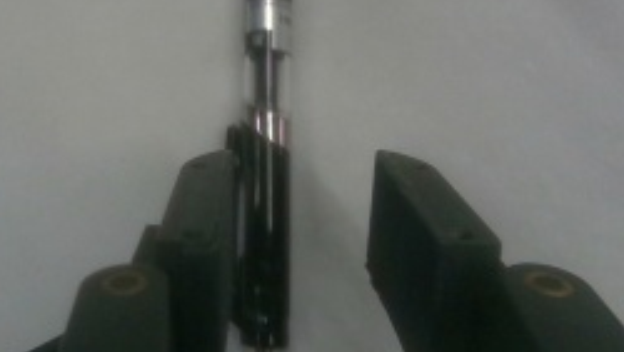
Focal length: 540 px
Figure out whether pixel (88, 265) or pixel (450, 225) is nearer the camera. Answer: Pixel (450, 225)
Could you tell me how far apart pixel (88, 265) and pixel (113, 151) really are? Answer: About 0.028 m
How far from the camera would you say pixel (148, 88) is? Answer: About 0.129 m
